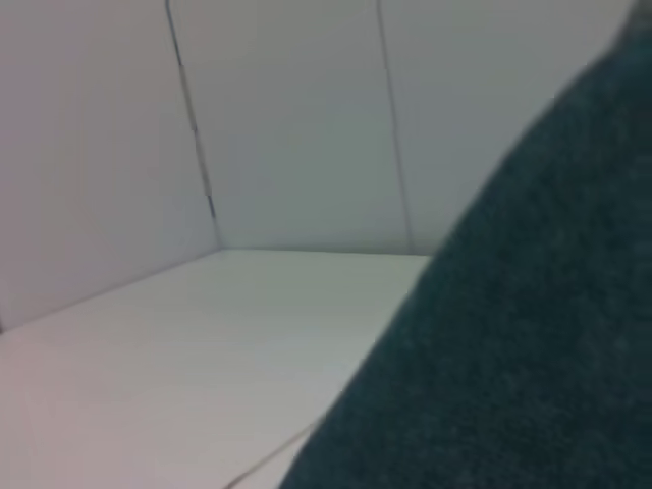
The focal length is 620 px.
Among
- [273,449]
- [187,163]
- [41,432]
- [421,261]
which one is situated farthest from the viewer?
[187,163]

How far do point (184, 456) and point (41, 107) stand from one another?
0.585 m

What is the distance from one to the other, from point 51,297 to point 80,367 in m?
0.260

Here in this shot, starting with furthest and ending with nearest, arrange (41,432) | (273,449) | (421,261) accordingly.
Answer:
(421,261) → (41,432) → (273,449)

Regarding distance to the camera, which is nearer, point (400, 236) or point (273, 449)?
point (273, 449)

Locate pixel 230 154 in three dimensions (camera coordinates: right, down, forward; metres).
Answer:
(-0.141, -0.150, 0.996)

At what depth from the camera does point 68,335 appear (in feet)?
2.536

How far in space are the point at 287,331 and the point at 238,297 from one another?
0.543ft

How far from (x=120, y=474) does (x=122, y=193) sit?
0.573 metres

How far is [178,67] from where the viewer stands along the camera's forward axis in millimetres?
989

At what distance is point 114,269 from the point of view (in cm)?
93.5

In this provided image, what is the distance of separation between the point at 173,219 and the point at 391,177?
0.375 metres

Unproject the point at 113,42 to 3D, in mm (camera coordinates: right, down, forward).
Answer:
(-294, -295, 900)

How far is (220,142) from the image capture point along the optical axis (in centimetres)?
100.0

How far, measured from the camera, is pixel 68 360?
683mm

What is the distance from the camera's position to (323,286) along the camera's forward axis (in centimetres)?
77.7

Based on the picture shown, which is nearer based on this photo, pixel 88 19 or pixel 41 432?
pixel 41 432

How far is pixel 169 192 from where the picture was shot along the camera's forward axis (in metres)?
0.993

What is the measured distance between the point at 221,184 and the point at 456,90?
43.8 cm

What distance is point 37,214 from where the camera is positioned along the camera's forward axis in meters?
0.846

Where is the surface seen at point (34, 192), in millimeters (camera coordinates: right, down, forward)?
(-381, -74, 839)

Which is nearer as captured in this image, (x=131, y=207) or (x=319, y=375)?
(x=319, y=375)

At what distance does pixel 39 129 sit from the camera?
835mm
